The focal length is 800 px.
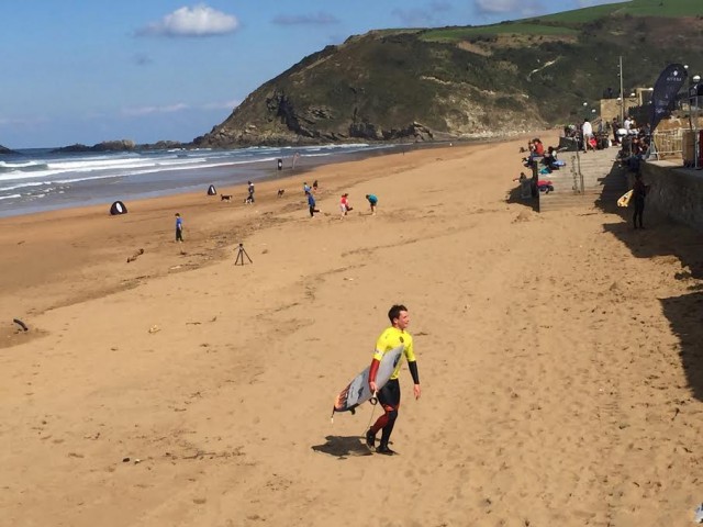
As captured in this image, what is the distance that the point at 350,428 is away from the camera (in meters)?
9.31

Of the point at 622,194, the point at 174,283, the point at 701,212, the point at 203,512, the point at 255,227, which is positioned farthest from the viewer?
the point at 255,227

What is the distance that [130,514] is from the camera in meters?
7.50

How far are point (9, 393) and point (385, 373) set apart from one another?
6.09m

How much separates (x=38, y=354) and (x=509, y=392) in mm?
7804

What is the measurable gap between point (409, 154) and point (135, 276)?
5671 centimetres

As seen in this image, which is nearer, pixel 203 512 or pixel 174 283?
pixel 203 512

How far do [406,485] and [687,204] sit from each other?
449 inches

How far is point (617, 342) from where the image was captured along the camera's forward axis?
10.8m

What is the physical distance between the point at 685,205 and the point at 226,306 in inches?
380

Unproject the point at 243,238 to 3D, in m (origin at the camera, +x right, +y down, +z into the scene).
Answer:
(-3.39, -0.77, 25.05)

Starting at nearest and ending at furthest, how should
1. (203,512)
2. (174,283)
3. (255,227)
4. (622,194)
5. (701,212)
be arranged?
(203,512) < (701,212) < (174,283) < (622,194) < (255,227)

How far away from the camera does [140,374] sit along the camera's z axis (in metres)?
11.8

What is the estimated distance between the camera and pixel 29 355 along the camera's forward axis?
42.8 feet

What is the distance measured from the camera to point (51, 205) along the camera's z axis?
139ft

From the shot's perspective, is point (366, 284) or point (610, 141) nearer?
point (366, 284)

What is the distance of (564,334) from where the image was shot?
38.1 feet

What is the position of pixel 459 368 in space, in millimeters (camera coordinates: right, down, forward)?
(1471, 1426, 10867)

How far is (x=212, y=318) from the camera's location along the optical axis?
14.7m

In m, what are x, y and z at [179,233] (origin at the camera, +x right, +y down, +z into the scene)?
(-5.51, -0.97, 25.64)

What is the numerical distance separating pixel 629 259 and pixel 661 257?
0.70 meters

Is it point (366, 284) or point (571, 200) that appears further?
point (571, 200)

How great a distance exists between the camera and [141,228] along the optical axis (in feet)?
99.9
